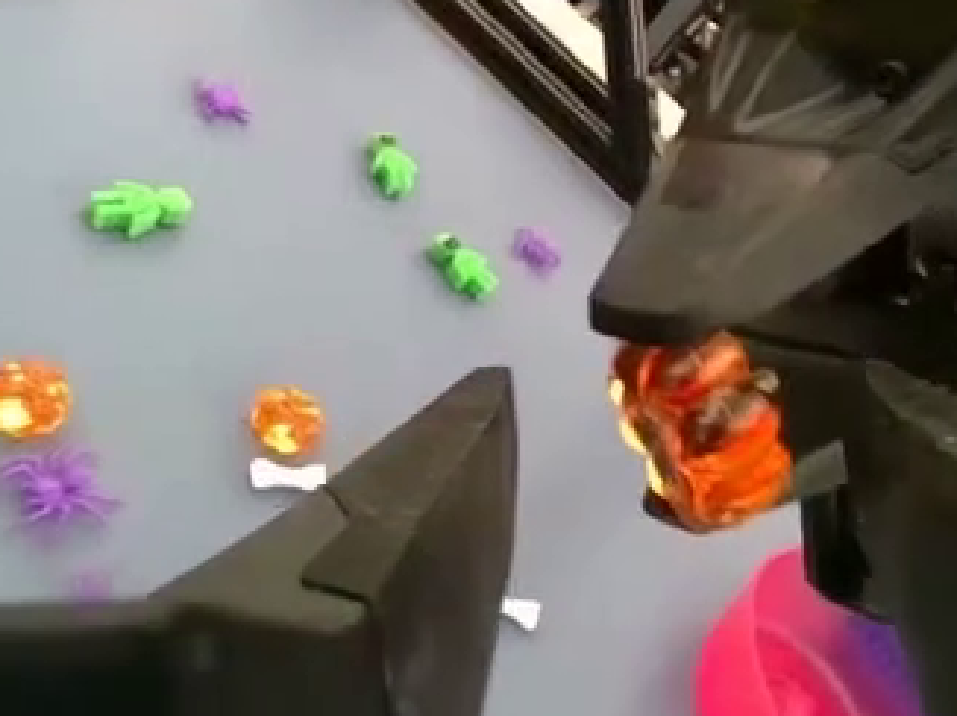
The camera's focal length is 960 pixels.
measured fingertip distance to the small orange pumpkin located at (694, 432) ... 0.5 inches
